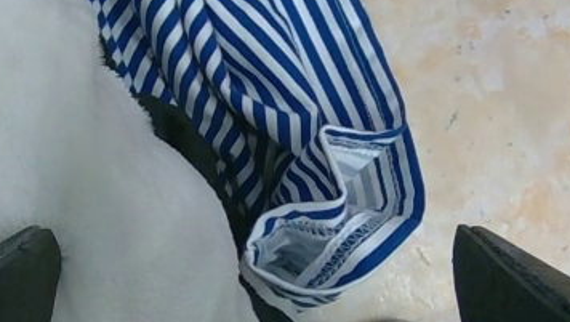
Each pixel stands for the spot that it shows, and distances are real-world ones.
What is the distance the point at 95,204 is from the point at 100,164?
11mm

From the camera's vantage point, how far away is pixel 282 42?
0.293 metres

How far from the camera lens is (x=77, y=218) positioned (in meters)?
0.151

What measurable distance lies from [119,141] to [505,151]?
0.780 ft

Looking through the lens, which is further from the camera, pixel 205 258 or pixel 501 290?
pixel 205 258

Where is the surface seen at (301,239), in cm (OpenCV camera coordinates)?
(0.6, 2.8, 24.6)

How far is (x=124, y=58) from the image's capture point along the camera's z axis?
298mm

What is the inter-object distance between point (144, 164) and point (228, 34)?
122mm

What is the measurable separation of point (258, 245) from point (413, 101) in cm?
14.2

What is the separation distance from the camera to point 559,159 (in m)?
0.364

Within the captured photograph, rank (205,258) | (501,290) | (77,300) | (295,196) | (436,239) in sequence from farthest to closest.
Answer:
(436,239)
(295,196)
(205,258)
(77,300)
(501,290)

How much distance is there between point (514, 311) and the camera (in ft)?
0.385

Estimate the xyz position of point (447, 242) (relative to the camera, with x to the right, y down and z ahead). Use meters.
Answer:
(0.080, 0.041, 0.347)

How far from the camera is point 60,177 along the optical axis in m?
0.150

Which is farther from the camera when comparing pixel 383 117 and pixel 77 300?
pixel 383 117

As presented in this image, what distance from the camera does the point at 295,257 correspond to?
249 mm

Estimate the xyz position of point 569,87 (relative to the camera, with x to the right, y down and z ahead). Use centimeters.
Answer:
(14.9, -3.9, 36.9)

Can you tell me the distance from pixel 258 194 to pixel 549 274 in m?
0.186

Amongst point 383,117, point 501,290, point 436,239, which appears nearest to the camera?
point 501,290

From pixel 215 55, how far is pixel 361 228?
0.319 feet

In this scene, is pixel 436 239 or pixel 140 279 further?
pixel 436 239

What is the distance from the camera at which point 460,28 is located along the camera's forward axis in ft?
1.171

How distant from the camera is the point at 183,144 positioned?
26.8cm
